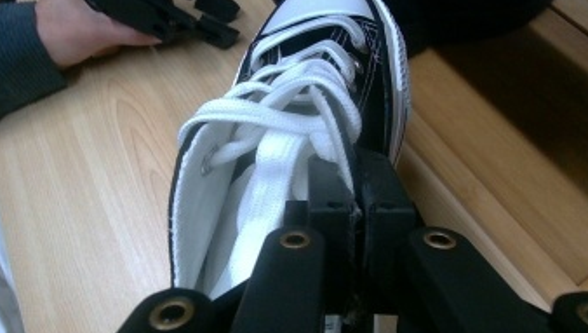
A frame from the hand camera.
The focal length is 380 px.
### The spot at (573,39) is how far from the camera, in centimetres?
33.9 centimetres, roughly.

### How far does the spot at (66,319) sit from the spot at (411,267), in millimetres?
Roughly 296 millimetres.

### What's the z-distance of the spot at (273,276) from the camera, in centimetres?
It's about 6.3 centimetres away.

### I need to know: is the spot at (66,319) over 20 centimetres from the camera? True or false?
True

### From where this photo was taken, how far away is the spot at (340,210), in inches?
3.2 inches from the camera.

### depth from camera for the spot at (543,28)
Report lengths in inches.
Somewhere near 13.7 inches.

